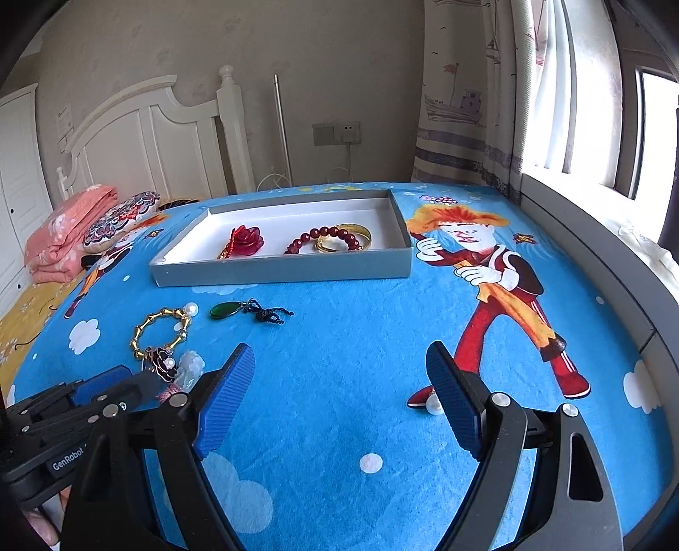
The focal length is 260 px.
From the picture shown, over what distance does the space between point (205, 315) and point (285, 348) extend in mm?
97

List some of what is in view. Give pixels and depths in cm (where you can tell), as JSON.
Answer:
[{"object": "curtained window", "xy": [565, 106]}, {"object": "white headboard", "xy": [140, 140], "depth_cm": 81.6}, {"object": "loose pearl", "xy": [434, 405]}, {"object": "gold bangle", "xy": [346, 238]}]

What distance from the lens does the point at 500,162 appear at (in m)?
0.41

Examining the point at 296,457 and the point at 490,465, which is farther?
the point at 296,457

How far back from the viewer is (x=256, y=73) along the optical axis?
0.72 m

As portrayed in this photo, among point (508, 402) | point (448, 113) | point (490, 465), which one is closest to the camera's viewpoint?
point (490, 465)

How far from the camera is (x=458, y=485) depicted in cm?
10.0

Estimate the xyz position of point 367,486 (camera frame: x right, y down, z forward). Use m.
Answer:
(0.014, 0.111, 0.108)

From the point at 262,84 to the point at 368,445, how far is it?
3.583ft

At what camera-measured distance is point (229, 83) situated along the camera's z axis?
0.70 m

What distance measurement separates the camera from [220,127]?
0.83m

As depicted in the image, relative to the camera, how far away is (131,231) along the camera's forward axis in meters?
0.44

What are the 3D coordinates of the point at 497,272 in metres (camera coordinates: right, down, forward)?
(0.165, -0.008, 0.241)

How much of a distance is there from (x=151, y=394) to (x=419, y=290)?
233mm

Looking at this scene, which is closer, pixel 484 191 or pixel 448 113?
pixel 484 191

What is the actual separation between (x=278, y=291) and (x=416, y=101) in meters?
0.91

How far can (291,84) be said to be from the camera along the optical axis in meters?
0.76

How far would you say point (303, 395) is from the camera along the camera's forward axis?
0.522 ft
